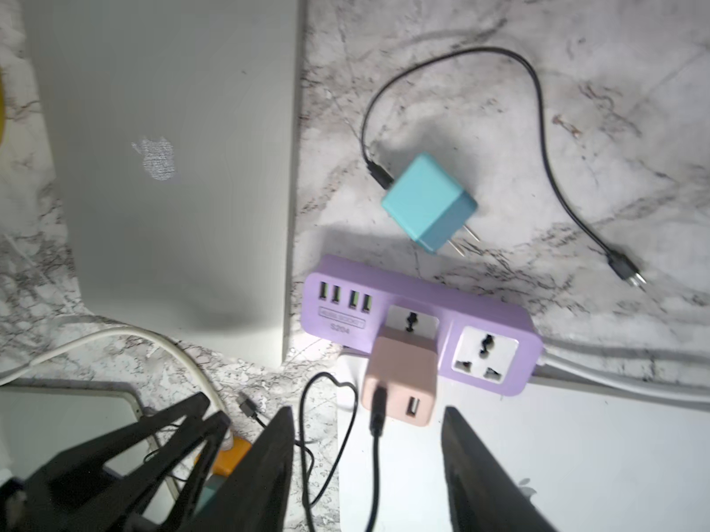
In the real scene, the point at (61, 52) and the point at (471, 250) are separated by 12.7 in, point to point.
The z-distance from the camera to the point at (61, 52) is 8.8 in.
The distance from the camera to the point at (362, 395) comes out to 6.7 in.
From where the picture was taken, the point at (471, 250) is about 8.1 in away.
